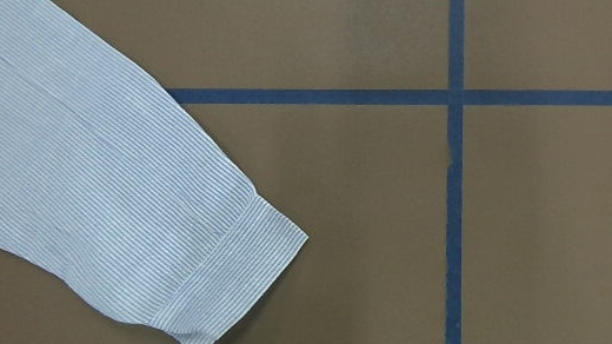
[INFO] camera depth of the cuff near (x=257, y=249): 35 centimeters.
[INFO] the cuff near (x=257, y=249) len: 10 centimeters.
